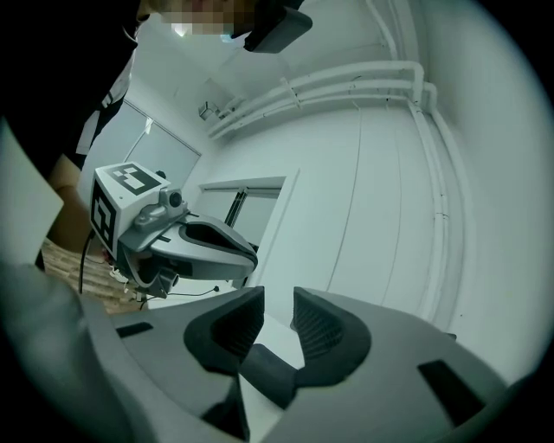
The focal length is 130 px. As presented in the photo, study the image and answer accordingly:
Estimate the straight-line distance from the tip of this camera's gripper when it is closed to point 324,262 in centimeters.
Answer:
70.9

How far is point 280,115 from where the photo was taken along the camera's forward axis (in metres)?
1.679

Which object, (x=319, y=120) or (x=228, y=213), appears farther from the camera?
(x=228, y=213)

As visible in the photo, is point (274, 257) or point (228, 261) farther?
point (274, 257)

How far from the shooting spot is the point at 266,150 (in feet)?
4.826

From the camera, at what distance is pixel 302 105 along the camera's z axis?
122.1 cm

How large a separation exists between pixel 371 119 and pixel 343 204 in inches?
37.02

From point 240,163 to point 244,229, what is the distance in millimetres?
936

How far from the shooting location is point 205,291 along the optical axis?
678mm

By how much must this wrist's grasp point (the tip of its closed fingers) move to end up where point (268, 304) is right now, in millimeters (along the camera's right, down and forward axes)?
(-57, 510, 695)

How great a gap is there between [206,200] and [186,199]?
0.476m

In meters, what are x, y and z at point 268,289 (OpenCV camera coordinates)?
(-0.065, 0.465, 0.845)

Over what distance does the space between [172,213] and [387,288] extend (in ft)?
2.804

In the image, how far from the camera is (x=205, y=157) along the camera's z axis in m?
2.271

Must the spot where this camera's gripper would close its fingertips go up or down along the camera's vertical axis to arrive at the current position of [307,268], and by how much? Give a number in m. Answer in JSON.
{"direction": "down", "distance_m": 0.233}

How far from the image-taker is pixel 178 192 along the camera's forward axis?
13.9cm

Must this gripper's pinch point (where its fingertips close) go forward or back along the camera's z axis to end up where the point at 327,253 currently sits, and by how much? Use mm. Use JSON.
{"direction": "forward", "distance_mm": 633}

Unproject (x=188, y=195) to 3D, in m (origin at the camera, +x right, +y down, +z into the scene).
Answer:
(-1.717, -0.501, 2.188)

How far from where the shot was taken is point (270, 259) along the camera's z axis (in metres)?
0.923

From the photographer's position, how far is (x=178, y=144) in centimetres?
185.1

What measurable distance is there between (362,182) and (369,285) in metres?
0.633

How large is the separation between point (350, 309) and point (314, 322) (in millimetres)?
30

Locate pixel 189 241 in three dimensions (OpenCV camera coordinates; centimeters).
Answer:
(-9.3, 2.1, 12.1)

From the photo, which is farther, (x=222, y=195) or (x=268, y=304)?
(x=222, y=195)

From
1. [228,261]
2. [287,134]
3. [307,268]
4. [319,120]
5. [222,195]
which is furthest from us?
[222,195]

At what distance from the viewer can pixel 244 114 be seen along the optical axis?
5.490 feet

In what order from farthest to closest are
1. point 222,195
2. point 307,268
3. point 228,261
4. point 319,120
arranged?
point 222,195, point 319,120, point 307,268, point 228,261
